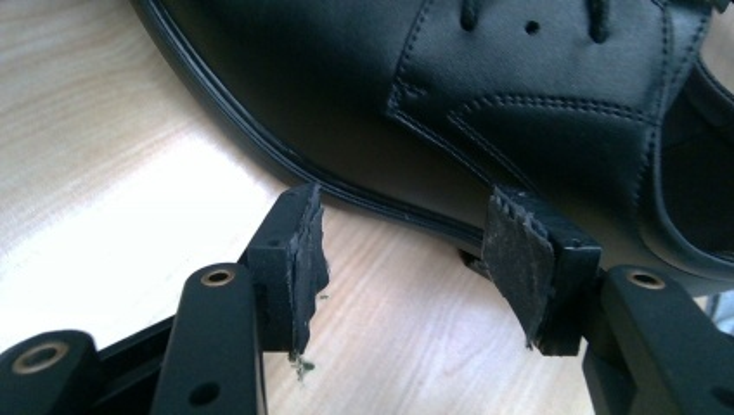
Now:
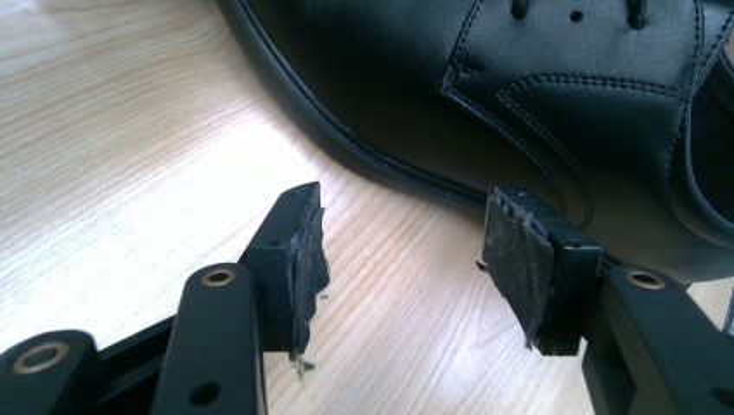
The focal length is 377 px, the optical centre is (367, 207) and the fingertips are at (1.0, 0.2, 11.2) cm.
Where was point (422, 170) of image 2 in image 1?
[376, 193]
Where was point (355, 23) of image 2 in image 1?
[289, 37]
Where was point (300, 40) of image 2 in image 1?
[230, 57]
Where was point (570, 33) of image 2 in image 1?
[526, 47]
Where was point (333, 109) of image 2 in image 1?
[274, 132]
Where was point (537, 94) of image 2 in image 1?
[492, 116]
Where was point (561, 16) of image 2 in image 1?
[516, 27]
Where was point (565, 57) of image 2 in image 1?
[520, 75]
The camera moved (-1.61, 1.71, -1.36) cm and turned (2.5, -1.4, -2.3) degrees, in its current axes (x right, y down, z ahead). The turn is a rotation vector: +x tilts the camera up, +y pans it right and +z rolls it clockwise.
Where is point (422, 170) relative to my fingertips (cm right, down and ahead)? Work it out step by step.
Same point in image 1: (376, 193)
Lens distortion: small
With the camera's turn undone = (376, 193) rotated by (-2.5, 1.4, 2.3) degrees = (385, 210)
Shift in y = 210 - 170 = 40 px
Pixels from centre = 210 - 207 = 3 px
Depth = (focal length × move down - pixels from centre × move ahead) / shift = (377 × 1.71 - 3 × (-1.36)) / 40 = (644.67 - (-4.08)) / 40 = 648.75 / 40 = 16.2 cm
Right of the camera = (x - centre x) × depth / focal length = (422 - 367) × 16.2 / 377 = 2.4 cm
Down from the camera = (y - centre y) × depth / focal length = (170 - 207) × 16.2 / 377 = -1.6 cm
From the fingertips = (right, down, depth) - fingertips = (2.4, -1.6, 16.2) - (1.0, 0.2, 11.2) = (1.4, -1.8, 5.0) cm
Between the fingers? no
